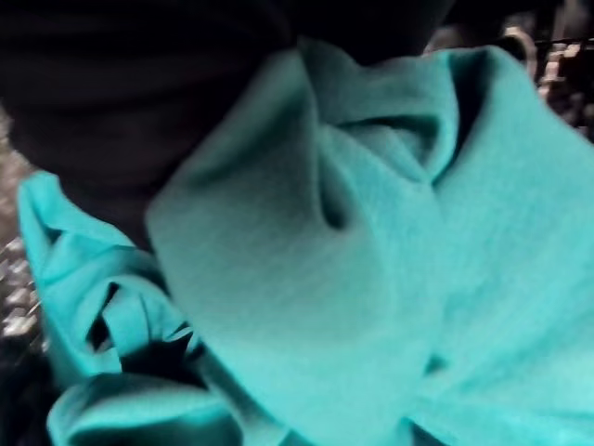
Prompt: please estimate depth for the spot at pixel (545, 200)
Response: Roughly 55 millimeters

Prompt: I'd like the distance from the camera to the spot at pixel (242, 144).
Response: Roughly 51 millimeters

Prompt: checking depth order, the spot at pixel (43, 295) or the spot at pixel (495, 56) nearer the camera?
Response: The spot at pixel (495, 56)

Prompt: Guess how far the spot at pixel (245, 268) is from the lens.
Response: Roughly 52 millimeters

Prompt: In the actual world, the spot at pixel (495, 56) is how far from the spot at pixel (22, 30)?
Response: Roughly 76 millimeters

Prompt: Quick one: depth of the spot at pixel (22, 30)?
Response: Roughly 40 millimeters

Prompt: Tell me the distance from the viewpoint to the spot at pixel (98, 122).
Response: Roughly 48 millimeters

